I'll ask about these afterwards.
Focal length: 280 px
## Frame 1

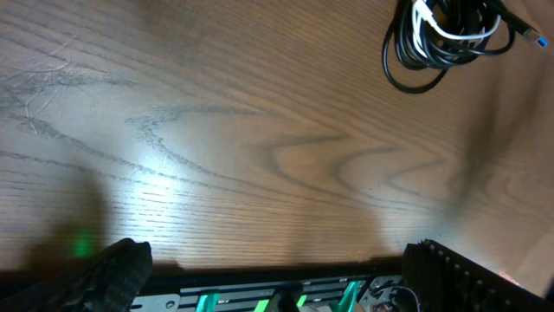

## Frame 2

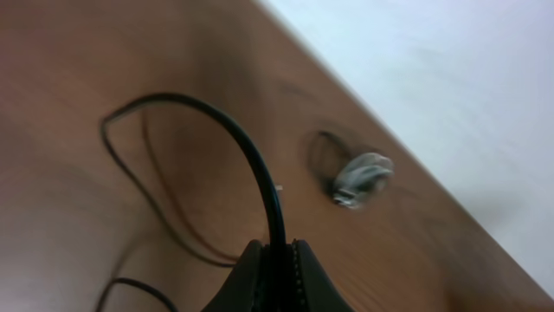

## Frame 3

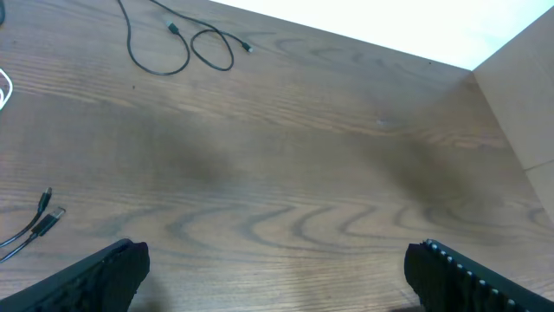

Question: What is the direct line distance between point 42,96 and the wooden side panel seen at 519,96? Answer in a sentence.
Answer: The vector from point 42,96 to the wooden side panel seen at 519,96 has a length of 124.3 cm.

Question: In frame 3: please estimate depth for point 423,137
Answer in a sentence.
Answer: Looking through the camera, point 423,137 is about 76.0 cm away.

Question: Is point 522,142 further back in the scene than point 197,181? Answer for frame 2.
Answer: Yes.

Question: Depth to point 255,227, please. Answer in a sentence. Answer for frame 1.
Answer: The depth of point 255,227 is 32.9 cm.

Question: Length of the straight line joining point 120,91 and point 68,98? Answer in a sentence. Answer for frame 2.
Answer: Point 120,91 and point 68,98 sit about 5.0 cm from each other.

